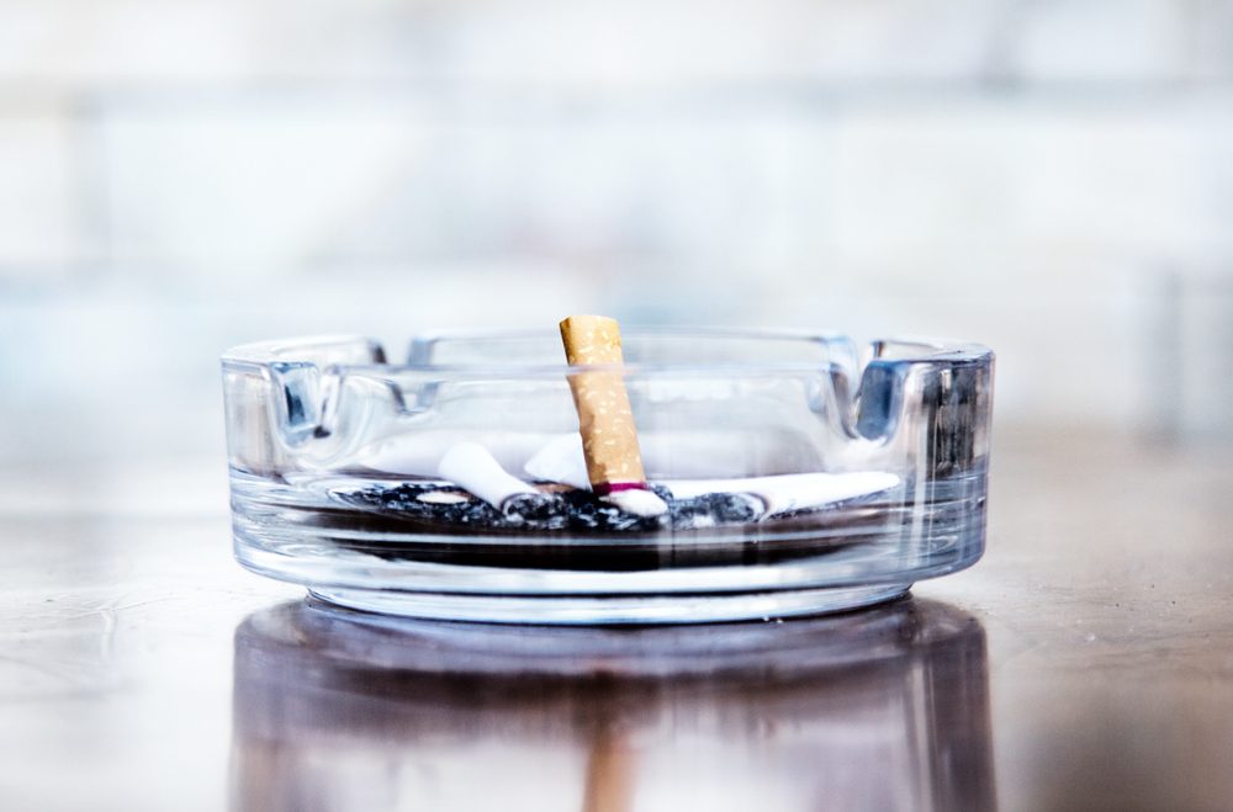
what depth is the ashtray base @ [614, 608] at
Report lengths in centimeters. About 28.9 cm from the camera.
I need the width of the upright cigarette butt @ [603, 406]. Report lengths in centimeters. That'd be about 0.7 cm.
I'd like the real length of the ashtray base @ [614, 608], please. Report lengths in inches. Roughly 3.1 in.
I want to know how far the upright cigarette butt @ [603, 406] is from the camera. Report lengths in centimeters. Its depth is about 29.7 cm.
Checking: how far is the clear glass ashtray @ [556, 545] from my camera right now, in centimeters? The clear glass ashtray @ [556, 545] sits about 28.3 cm away.
